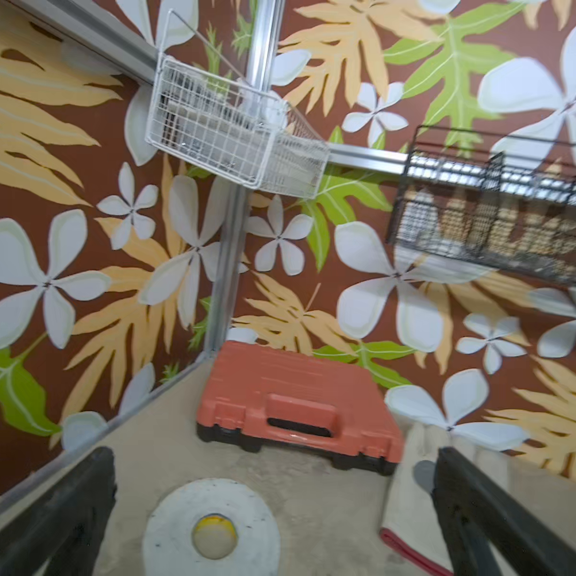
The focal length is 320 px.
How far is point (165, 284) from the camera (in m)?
0.498
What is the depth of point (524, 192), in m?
0.465
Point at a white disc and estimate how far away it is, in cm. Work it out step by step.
Pixel: (212, 528)
Edge pixels: (147, 527), (277, 527)
Apparent span = 277 − 147 = 130 px
Real span ≈ 12.0 cm
Distance = focal length × real span / apparent span = 320 × 12.0 / 130 = 29.5 cm
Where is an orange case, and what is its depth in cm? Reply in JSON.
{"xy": [294, 414], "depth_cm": 42.4}
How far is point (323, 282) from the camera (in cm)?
61.6
